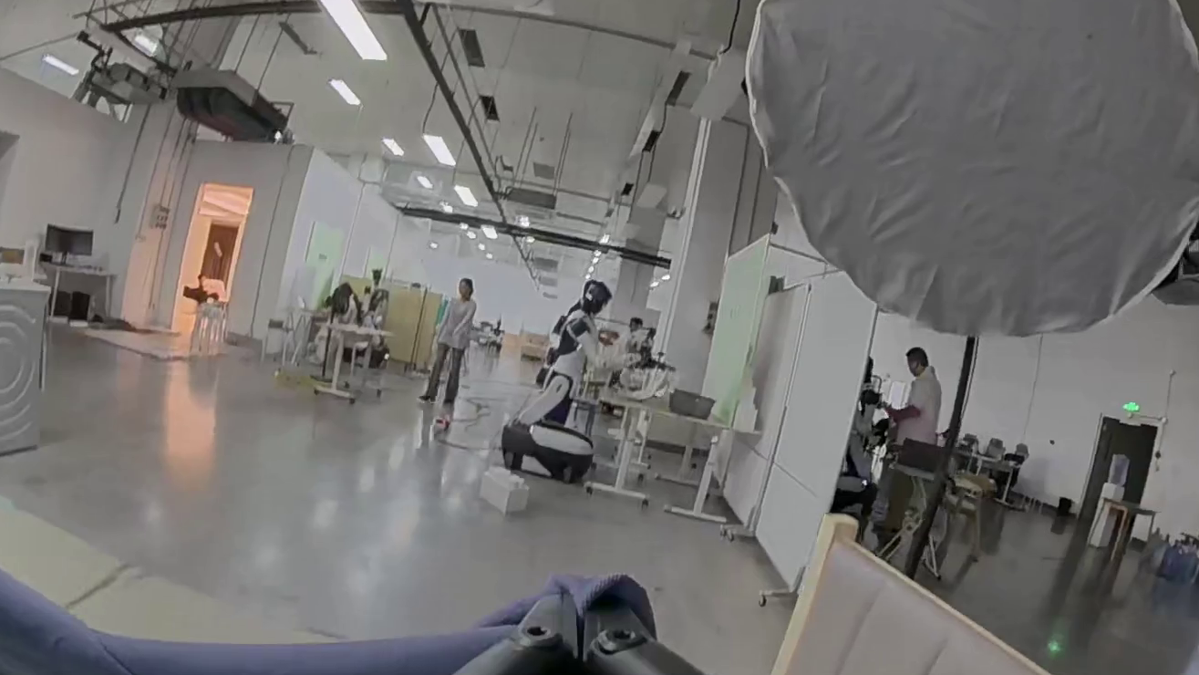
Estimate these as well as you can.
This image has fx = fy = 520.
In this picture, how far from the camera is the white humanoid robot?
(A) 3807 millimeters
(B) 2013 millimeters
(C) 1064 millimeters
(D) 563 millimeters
(A)
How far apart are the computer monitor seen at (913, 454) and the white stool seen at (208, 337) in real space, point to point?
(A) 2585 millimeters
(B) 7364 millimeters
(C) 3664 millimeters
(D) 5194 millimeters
(B)
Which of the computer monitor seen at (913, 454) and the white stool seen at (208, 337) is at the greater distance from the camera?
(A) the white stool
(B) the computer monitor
(A)
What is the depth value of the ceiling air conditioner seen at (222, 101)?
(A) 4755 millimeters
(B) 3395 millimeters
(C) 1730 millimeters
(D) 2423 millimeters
(A)
